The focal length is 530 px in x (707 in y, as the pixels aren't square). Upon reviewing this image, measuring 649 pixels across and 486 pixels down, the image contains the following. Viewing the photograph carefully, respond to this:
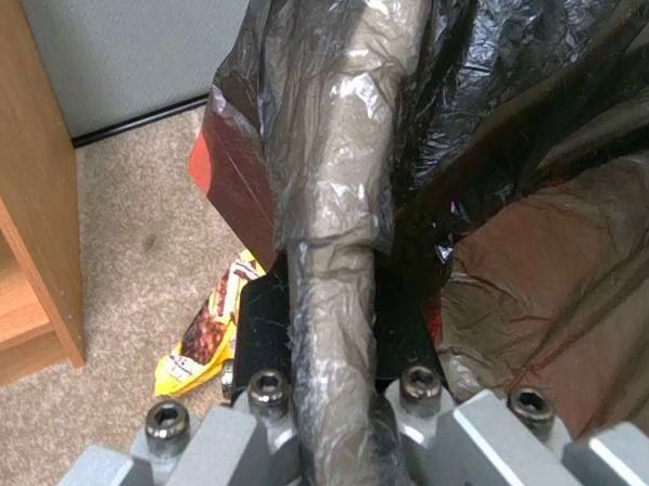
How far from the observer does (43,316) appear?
0.530 meters

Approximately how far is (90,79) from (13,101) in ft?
0.686

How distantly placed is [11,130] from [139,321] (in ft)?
0.685

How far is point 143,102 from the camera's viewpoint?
0.778 metres

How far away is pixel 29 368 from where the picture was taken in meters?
0.565

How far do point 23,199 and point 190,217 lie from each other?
225 millimetres

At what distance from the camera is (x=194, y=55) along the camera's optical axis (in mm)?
764

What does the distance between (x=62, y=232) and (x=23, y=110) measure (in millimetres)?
115

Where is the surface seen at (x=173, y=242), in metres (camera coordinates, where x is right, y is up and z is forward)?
(-0.195, 0.001, 0.665)

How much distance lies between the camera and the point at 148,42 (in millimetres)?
727

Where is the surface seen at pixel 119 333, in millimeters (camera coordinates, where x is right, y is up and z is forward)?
(-237, -79, 594)

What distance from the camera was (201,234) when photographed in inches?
26.36

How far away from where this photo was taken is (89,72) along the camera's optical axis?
721 millimetres

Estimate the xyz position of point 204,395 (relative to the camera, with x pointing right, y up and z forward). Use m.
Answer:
(-0.126, -0.119, 0.546)

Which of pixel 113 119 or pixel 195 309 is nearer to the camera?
pixel 195 309

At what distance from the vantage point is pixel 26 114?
567mm

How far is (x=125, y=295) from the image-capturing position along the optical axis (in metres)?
0.622

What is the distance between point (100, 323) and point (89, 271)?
2.77 inches

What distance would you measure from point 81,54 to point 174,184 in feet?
0.619
